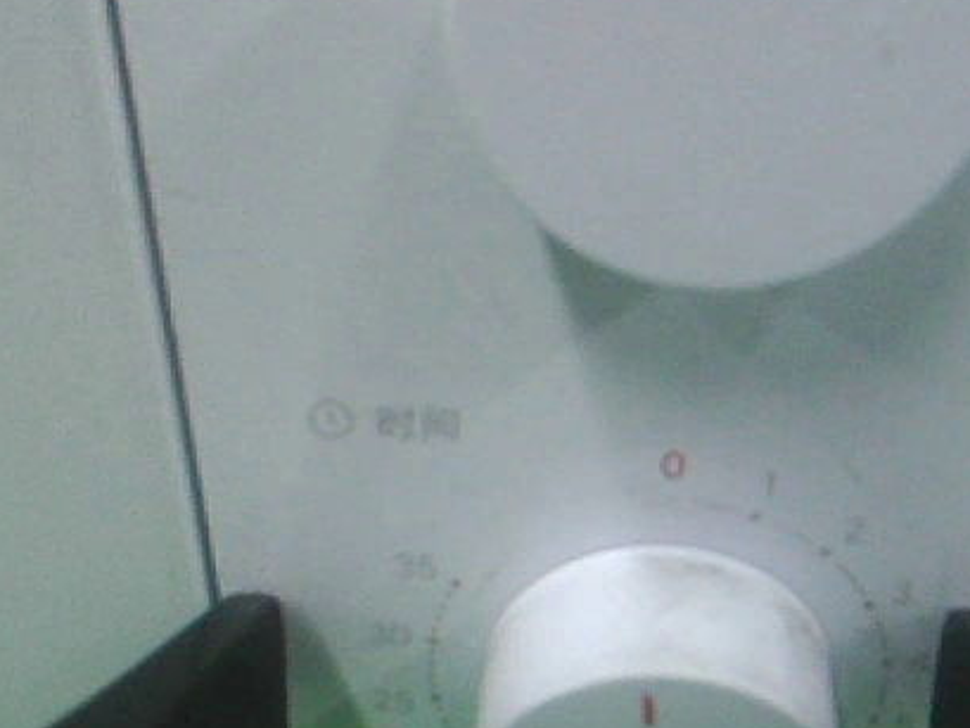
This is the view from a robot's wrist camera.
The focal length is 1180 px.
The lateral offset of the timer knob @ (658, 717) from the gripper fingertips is 3 mm right.
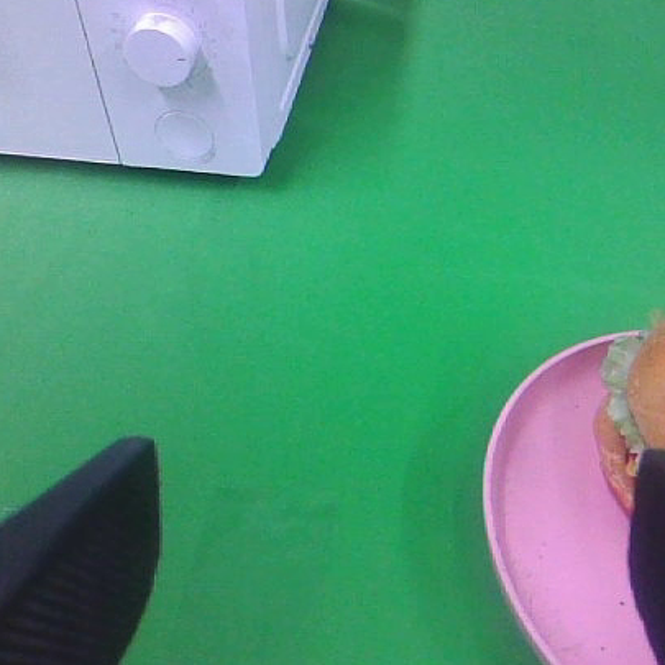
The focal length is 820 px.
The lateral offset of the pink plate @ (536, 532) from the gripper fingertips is 63 mm right.
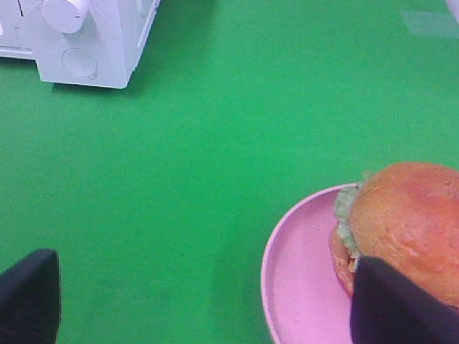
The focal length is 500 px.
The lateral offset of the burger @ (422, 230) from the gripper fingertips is 131 mm right.
